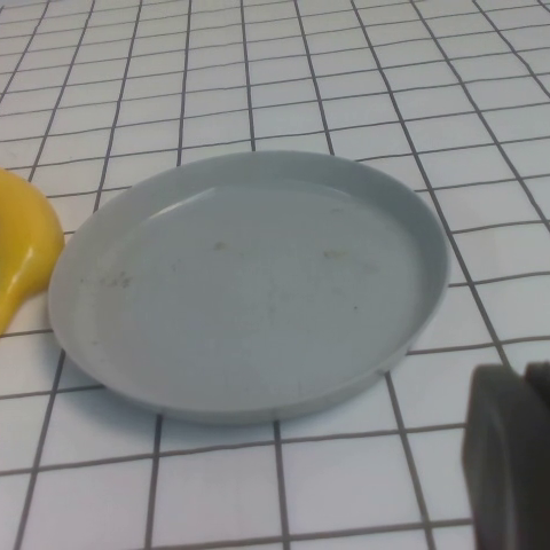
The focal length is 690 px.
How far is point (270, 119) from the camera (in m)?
0.467
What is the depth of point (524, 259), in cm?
33.7
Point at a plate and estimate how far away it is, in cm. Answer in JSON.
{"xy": [249, 287], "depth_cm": 34.1}
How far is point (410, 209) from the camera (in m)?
0.351
